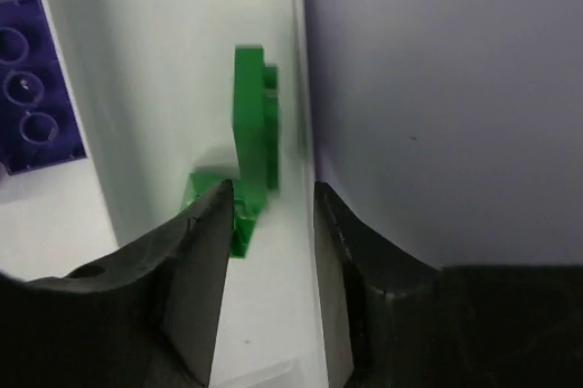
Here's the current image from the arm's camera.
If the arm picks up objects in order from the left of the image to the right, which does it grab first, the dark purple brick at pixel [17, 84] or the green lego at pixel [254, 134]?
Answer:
the dark purple brick
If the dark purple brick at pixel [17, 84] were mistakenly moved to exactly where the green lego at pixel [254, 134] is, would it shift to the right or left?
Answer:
right
